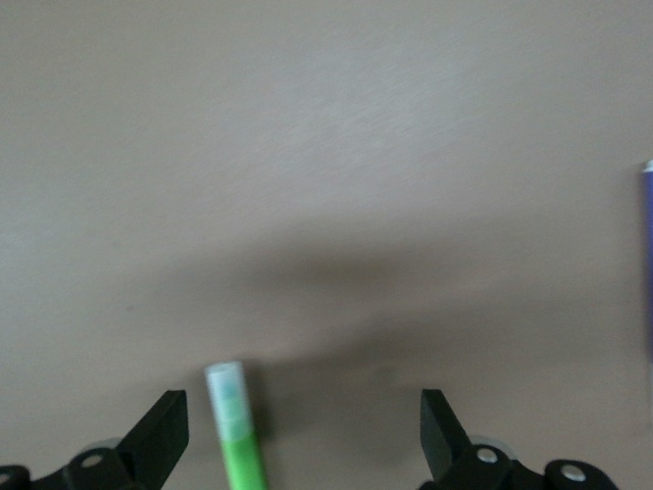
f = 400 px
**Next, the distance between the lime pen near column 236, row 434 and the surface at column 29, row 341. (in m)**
0.113 meters.

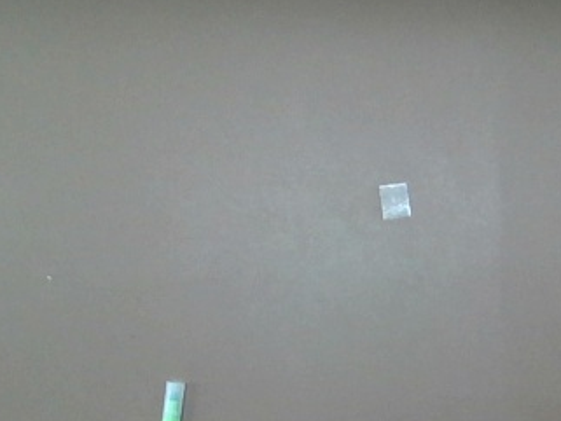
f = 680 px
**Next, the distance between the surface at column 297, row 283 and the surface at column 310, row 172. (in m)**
0.096 meters.

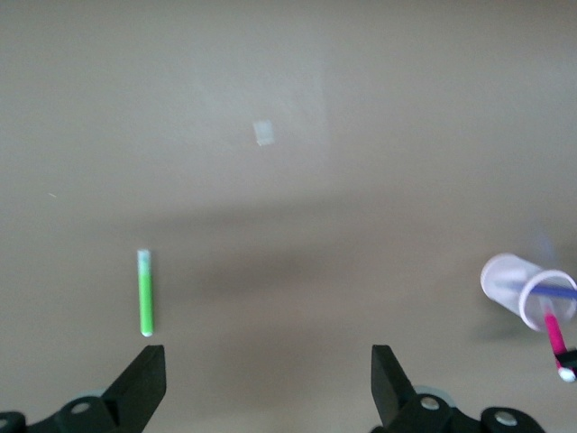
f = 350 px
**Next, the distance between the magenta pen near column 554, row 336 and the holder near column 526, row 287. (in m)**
0.075 meters.

